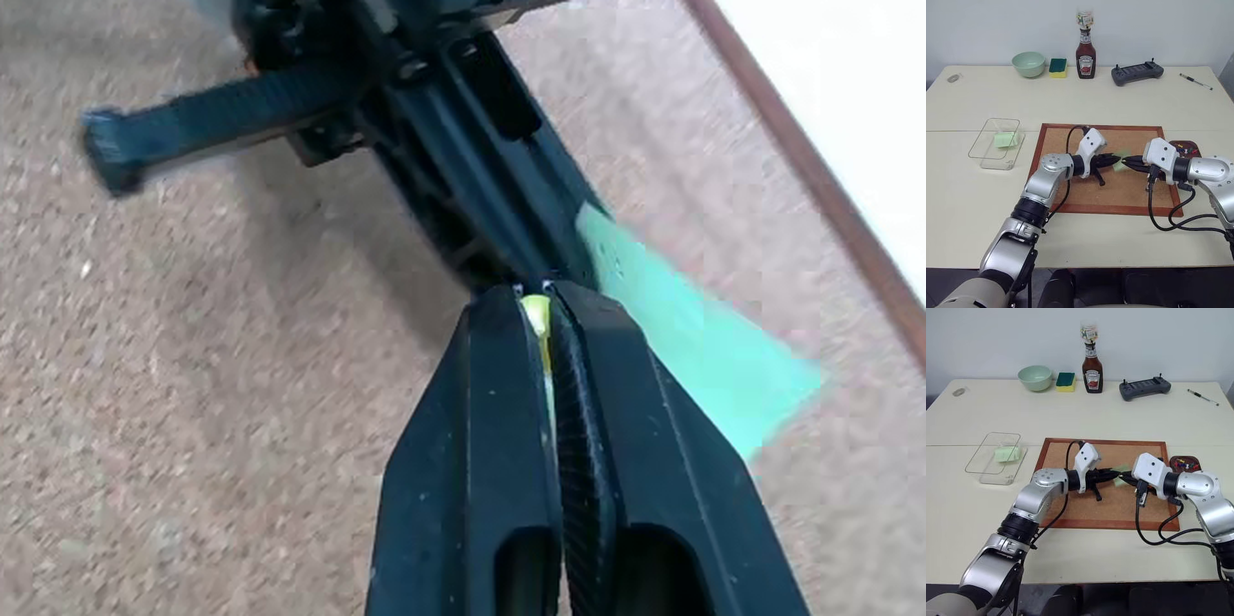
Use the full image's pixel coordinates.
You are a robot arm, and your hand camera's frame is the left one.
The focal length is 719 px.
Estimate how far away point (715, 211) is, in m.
0.242
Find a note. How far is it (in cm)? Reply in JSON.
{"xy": [689, 324], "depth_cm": 12.5}
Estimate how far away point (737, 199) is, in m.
0.250
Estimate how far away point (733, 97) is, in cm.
28.6
